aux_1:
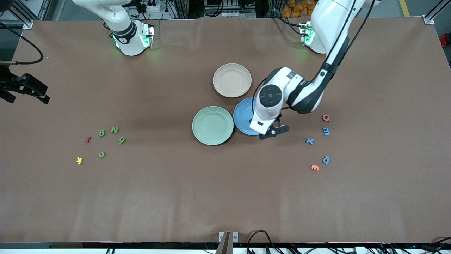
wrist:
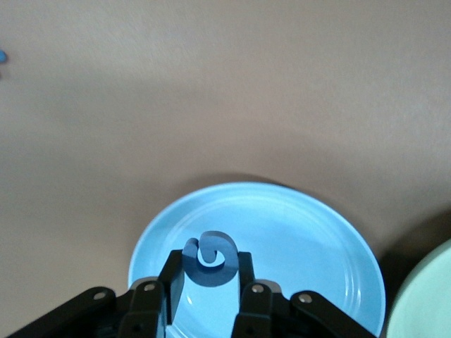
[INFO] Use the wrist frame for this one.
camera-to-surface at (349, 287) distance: 0.215 meters
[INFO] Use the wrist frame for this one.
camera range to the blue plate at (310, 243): 0.214 meters
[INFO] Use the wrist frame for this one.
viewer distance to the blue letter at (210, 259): 0.148 meters
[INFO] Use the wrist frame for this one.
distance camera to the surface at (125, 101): 0.216 meters
